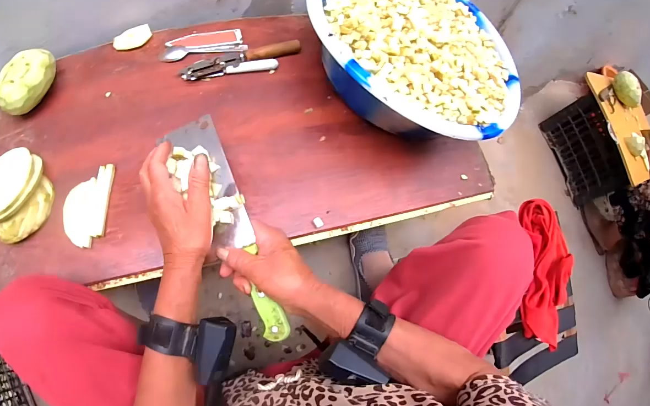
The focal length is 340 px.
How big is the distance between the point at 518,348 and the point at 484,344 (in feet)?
0.754

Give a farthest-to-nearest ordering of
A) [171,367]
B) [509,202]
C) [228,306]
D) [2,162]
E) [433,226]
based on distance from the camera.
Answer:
[509,202], [433,226], [228,306], [2,162], [171,367]

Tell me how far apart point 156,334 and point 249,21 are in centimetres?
51.7

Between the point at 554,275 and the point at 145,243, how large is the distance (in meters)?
0.662

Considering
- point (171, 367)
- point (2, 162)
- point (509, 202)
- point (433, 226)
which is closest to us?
point (171, 367)

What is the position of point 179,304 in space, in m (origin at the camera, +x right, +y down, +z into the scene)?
(-0.142, 0.099, 0.300)

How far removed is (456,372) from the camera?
291 millimetres

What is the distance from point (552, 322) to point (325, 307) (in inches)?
19.26

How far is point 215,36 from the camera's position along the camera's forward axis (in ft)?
1.577

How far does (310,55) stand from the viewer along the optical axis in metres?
0.533

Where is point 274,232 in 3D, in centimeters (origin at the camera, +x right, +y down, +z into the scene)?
(-5.4, 3.2, 36.4)

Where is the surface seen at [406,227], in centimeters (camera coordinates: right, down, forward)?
(19.5, 5.6, 78.8)

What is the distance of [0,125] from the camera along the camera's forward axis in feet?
1.160

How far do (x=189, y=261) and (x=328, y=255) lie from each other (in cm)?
44.7

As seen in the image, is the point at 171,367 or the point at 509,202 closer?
the point at 171,367

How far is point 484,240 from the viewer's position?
1.101ft

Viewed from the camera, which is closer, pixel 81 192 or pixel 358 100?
pixel 81 192

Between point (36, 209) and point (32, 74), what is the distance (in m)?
0.204

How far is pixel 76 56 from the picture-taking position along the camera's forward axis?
41.9 cm

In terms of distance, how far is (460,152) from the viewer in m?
0.570

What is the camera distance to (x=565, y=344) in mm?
512

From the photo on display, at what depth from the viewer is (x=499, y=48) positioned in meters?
0.512

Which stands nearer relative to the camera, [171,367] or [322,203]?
[171,367]
